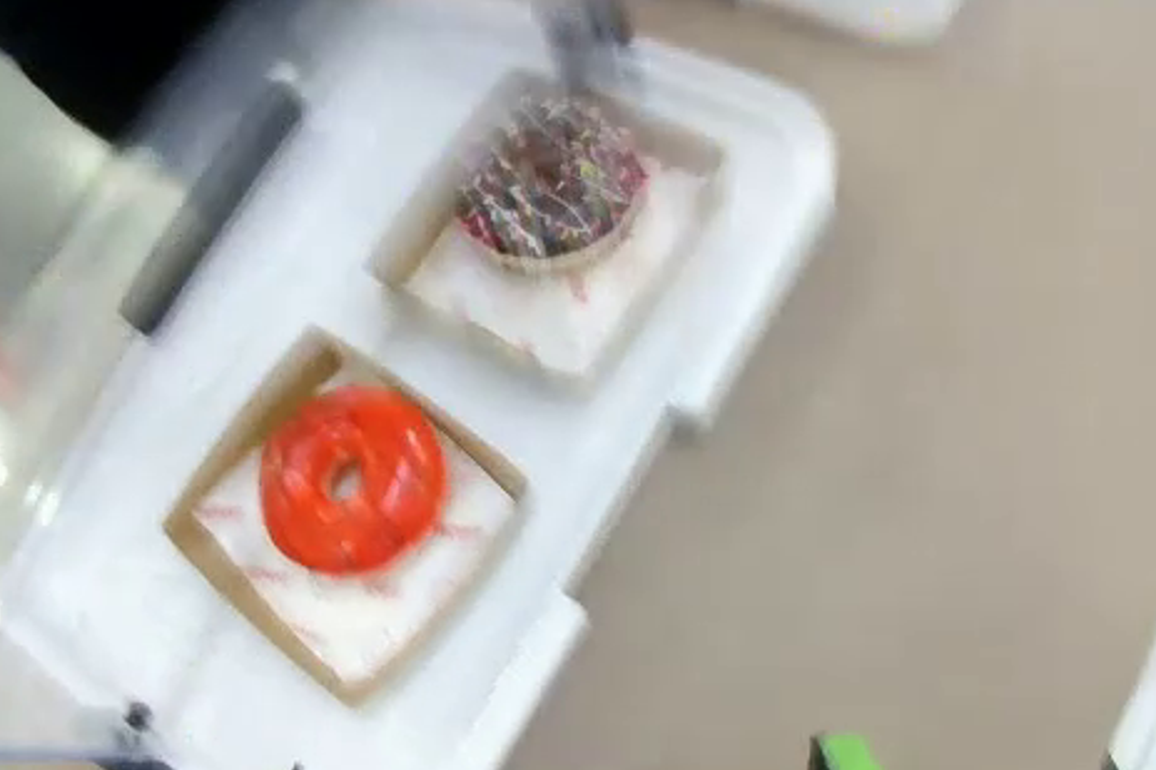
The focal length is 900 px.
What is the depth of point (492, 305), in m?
0.436
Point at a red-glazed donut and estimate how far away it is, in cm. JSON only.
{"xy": [367, 437], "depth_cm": 40.2}
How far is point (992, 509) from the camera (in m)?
0.387
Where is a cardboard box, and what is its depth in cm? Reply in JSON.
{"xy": [317, 360], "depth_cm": 43.2}
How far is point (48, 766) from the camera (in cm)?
44.3
